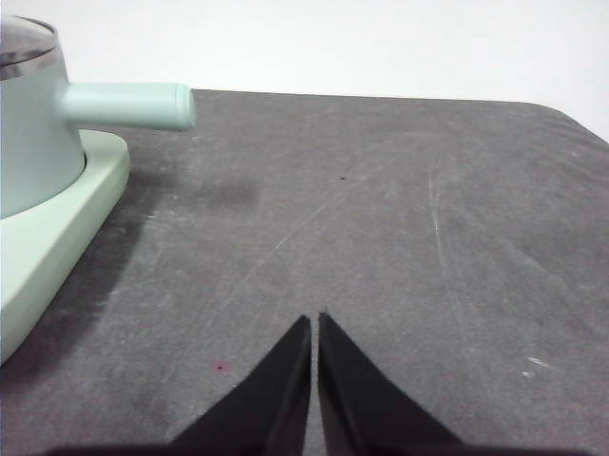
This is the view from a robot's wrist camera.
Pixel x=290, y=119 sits 590mm from the camera.
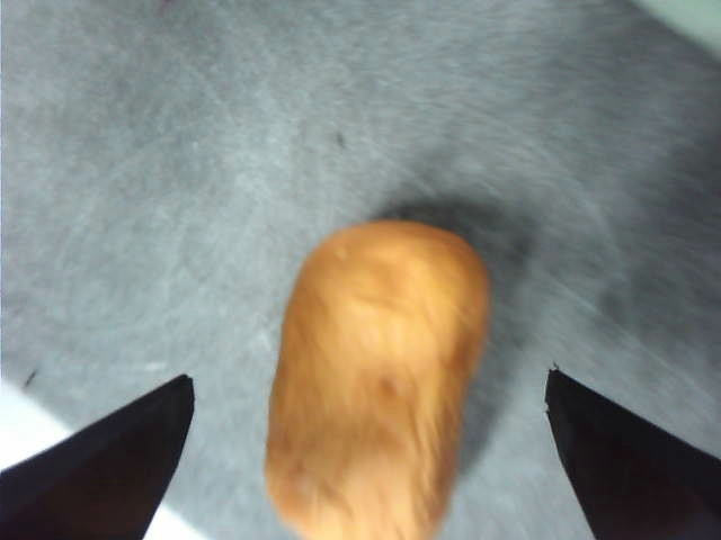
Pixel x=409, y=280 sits 107mm from the camera.
